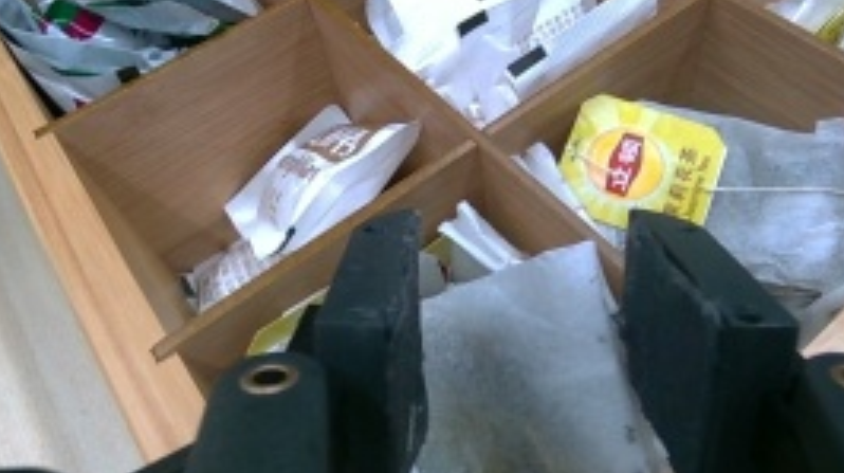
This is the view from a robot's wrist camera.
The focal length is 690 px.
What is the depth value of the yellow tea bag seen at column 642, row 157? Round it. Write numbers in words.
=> fifteen centimetres
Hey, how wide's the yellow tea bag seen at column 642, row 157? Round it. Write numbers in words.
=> three centimetres
